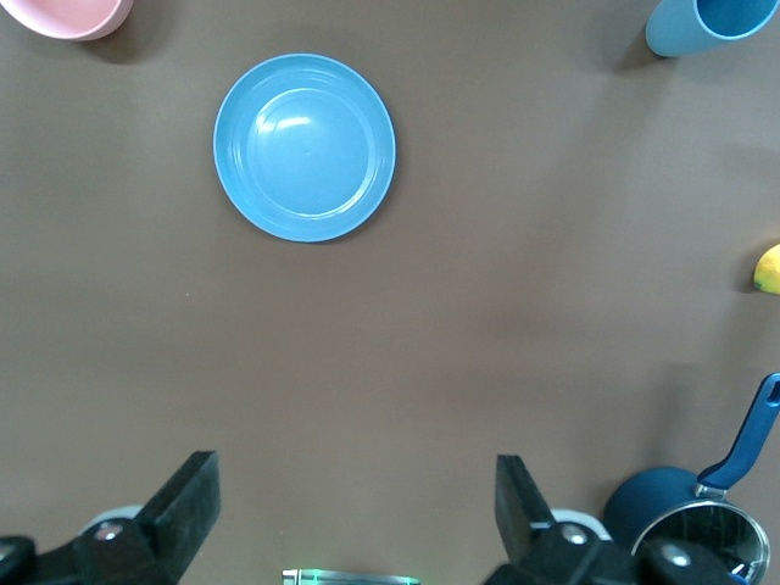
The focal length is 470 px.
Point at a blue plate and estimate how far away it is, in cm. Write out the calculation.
Position in the image: (306, 146)
Edges: (305, 54), (305, 241)
Span in the image = 241 − 54 = 187 px
True span ≈ 20.2 cm
Depth = focal length × true span / span in the image = 470 × 20.2 / 187 = 50.8 cm
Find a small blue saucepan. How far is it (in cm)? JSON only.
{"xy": [702, 512], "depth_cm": 56.0}
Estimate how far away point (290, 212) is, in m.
0.546
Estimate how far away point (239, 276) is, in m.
0.568
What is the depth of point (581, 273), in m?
0.572
